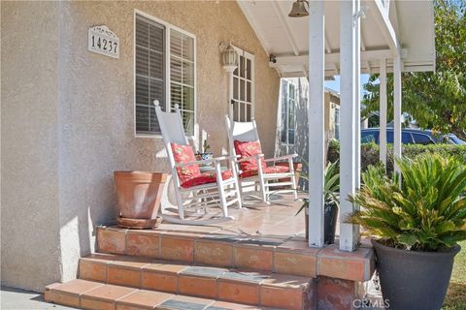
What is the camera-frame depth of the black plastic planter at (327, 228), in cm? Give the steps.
Edge pixels: (327, 203), (327, 244)
Actual size across the line of sight: about 30.6 cm
Size in the image = 244 - 203 = 41 px
Focal length: about 430 px
Depth = focal length * actual size / size in the image = 430 * 30.6 / 41 = 320.9 cm
